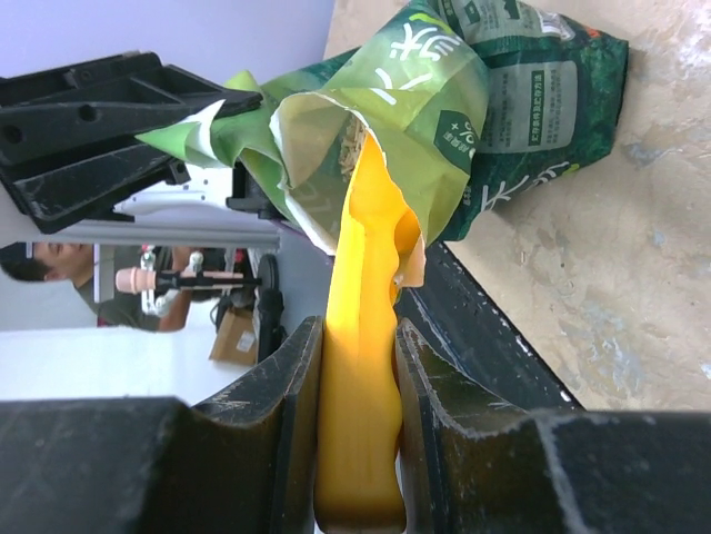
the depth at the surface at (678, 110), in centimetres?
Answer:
22.1
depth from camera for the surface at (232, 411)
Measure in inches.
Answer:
2.8
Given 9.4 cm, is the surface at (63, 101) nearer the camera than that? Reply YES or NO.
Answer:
NO
